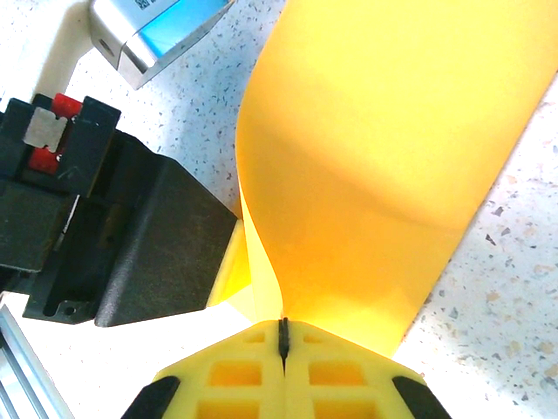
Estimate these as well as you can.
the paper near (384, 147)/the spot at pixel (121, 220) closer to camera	The spot at pixel (121, 220).
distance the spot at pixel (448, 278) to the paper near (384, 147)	5 cm.
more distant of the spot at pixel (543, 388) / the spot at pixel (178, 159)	The spot at pixel (178, 159).
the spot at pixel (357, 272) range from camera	13 cm.
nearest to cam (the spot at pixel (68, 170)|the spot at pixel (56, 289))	The spot at pixel (68, 170).
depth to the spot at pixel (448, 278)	12 cm.
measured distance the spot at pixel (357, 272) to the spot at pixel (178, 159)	12 cm.
